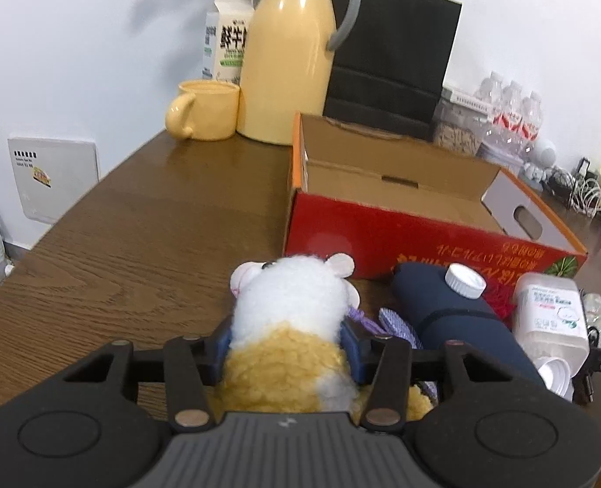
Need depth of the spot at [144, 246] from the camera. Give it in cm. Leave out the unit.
25.5
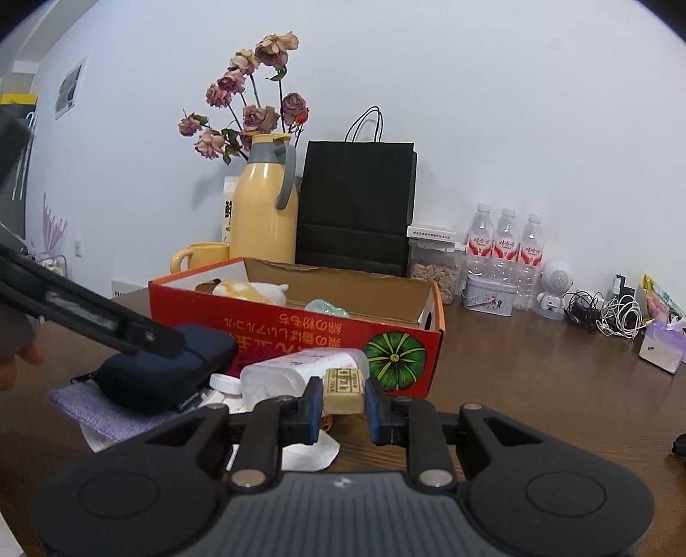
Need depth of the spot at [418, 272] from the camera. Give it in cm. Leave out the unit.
64.1
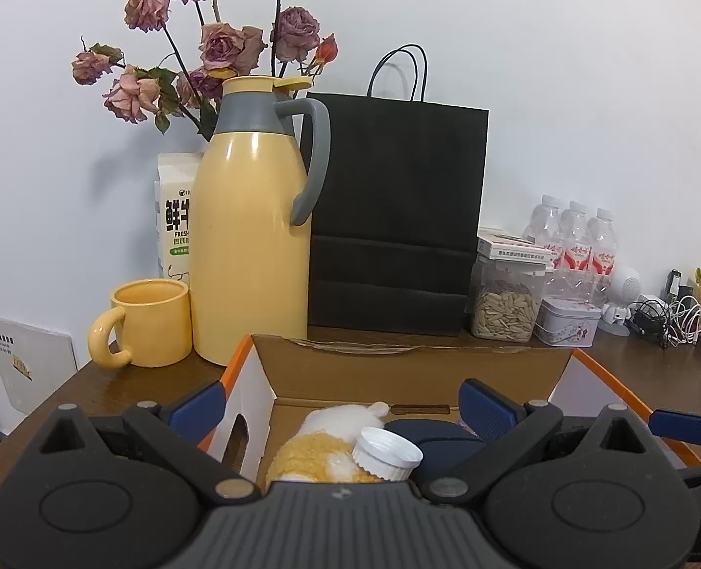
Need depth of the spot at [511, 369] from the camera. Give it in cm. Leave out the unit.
32.9
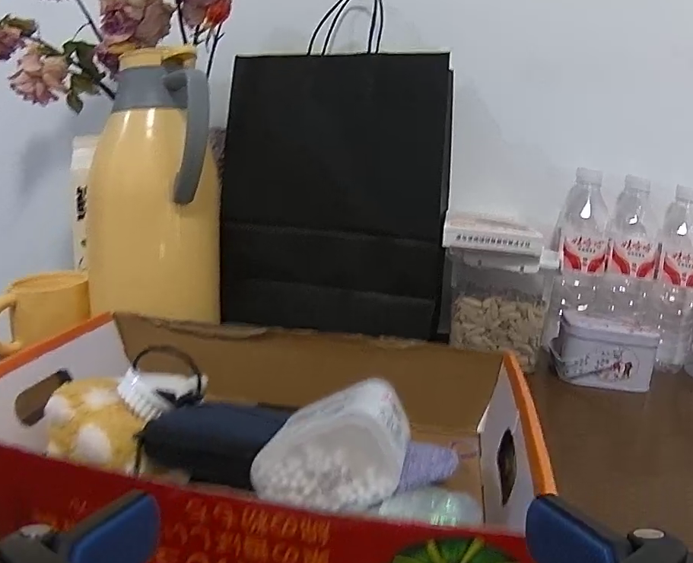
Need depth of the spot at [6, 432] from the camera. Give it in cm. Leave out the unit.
30.4
